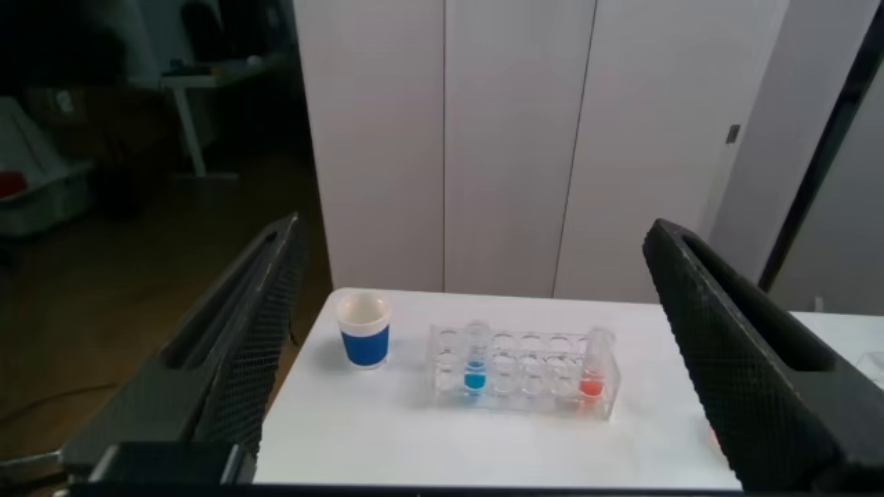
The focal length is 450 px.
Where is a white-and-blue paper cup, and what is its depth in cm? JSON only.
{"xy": [363, 309], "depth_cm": 63.4}
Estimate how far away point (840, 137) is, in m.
1.436
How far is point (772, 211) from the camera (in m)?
1.245
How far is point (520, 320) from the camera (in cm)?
72.5
